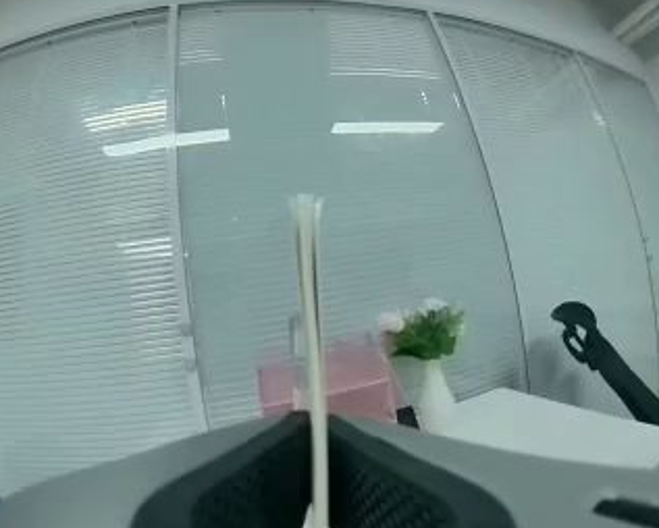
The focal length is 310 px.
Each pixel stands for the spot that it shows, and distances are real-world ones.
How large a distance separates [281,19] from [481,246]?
1.15 metres

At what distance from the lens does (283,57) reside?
1.01 metres

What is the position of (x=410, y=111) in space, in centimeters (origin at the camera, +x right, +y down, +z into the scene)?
(30.4, -56.7, 108.4)

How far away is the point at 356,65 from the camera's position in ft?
3.53

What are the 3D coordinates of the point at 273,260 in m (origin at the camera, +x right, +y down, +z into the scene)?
(-0.160, -0.009, 0.879)

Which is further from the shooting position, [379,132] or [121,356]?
[379,132]

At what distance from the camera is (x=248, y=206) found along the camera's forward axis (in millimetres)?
891

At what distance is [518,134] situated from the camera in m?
1.21

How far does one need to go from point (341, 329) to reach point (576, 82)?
2024 millimetres

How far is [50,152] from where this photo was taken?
2.579 ft

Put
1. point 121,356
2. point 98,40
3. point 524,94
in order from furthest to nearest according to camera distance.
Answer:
point 524,94 > point 98,40 > point 121,356

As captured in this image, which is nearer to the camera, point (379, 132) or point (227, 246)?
point (227, 246)

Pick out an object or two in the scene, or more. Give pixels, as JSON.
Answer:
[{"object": "notebook", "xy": [310, 360]}]

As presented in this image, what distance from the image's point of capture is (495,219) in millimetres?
1081

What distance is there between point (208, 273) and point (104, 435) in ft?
1.85

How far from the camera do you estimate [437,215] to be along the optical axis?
3.362ft

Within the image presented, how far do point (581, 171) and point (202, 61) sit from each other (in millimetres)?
1726

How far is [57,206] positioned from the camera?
768 mm
